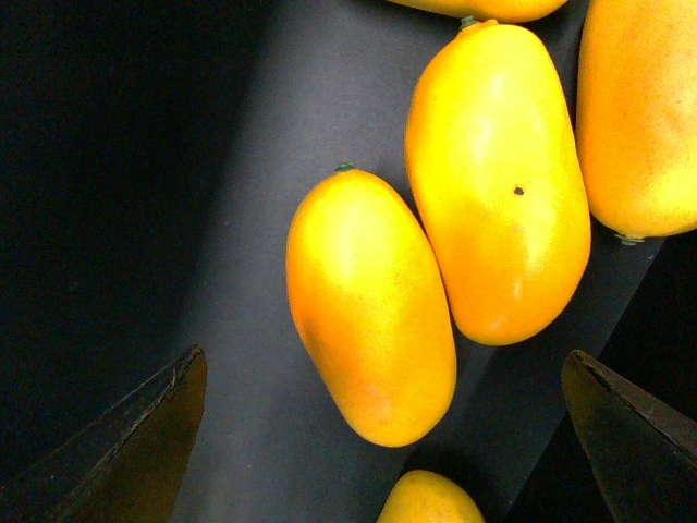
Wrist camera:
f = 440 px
- Tell me the distance from the viewpoint to the mango located at (370, 304). I need it in m. Return JSON.
- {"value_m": 0.145}
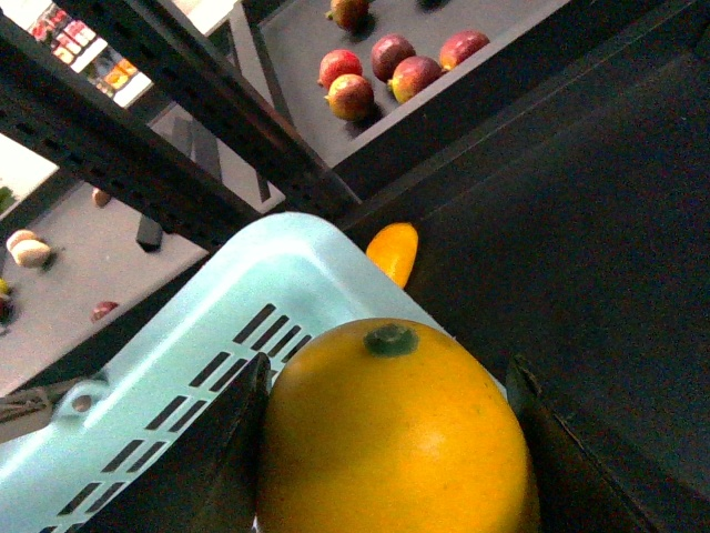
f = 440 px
- Tell me the distance from the viewpoint to the surface at (515, 294). I need it in m. Return JSON.
- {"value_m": 0.516}
